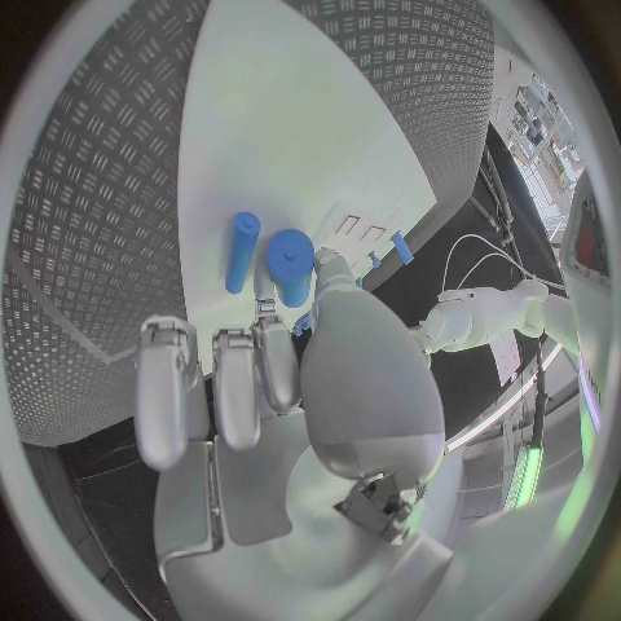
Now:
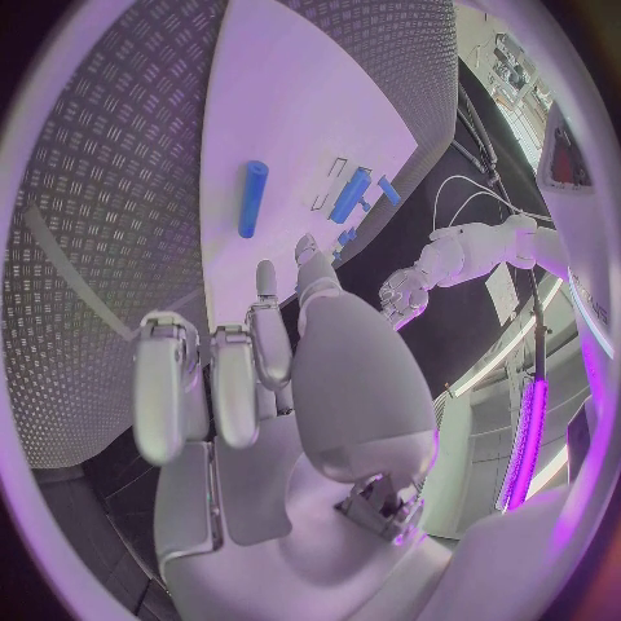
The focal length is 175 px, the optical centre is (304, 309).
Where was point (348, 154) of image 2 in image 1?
[361, 210]
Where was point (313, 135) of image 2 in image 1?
[321, 186]
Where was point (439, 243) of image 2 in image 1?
[447, 306]
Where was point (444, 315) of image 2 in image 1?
[444, 372]
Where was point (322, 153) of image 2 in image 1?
[331, 207]
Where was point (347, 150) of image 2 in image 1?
[360, 205]
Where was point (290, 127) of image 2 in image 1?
[291, 175]
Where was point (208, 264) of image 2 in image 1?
[191, 311]
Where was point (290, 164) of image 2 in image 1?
[290, 218]
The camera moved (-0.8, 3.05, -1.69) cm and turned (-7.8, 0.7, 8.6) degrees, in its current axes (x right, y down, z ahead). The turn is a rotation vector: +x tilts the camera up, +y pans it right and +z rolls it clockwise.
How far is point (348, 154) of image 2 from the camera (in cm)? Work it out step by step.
Same point in image 1: (361, 210)
Lens distortion: too large to triangulate
Depth ≈ 15.8 cm
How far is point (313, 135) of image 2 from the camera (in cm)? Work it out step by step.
Same point in image 1: (321, 186)
Lens distortion: too large to triangulate
Depth ≈ 11.1 cm
